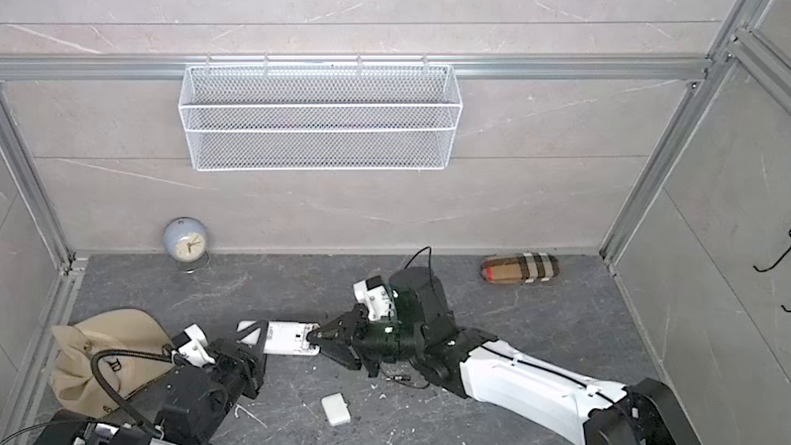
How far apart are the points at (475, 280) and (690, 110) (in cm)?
46.8
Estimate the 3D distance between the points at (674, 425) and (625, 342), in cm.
63.9
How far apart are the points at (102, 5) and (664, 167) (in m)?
1.01
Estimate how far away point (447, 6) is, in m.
0.87
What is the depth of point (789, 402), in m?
0.82
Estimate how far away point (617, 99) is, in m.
1.00
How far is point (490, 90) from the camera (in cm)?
98.9
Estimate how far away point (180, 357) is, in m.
0.84
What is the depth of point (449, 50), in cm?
92.8
